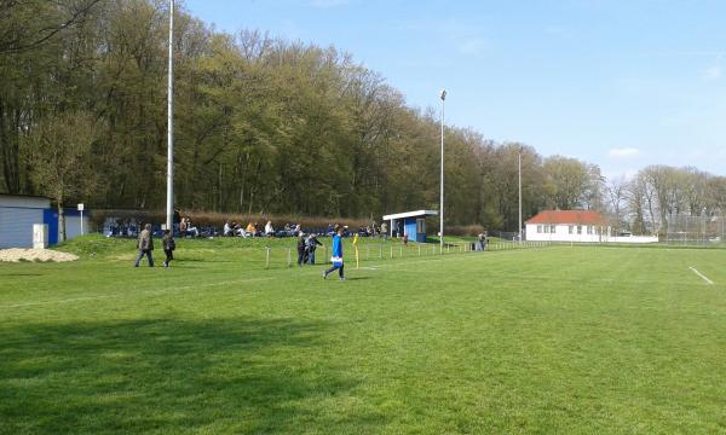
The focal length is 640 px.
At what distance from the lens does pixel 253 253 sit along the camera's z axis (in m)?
35.9

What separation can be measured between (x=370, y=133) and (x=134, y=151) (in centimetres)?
3402

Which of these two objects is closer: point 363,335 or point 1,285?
point 363,335

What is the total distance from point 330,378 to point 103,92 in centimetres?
4512

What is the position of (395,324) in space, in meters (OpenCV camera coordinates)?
(0.60, 1.99, 11.84)

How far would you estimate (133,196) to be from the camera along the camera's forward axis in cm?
5256

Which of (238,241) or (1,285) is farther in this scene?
(238,241)

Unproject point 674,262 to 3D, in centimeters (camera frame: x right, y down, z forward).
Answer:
(1897, 276, 3872)

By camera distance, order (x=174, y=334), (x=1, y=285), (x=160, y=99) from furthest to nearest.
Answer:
(x=160, y=99)
(x=1, y=285)
(x=174, y=334)

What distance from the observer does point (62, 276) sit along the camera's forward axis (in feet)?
69.4

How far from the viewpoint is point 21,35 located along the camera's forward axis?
13.7 m

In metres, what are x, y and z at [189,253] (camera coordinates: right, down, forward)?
(-8.86, 1.82, 32.47)

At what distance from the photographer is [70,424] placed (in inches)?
225

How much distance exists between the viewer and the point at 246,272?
24125 mm

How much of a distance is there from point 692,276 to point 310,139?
141 ft

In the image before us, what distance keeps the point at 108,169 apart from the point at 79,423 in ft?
136

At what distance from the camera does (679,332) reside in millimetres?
11766

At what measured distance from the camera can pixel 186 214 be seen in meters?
46.7

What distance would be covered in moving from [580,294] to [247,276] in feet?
36.2

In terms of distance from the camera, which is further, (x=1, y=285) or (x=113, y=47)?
(x=113, y=47)

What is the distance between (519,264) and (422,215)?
1062 inches

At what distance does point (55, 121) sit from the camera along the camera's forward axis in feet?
126

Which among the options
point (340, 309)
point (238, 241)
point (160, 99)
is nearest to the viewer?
point (340, 309)
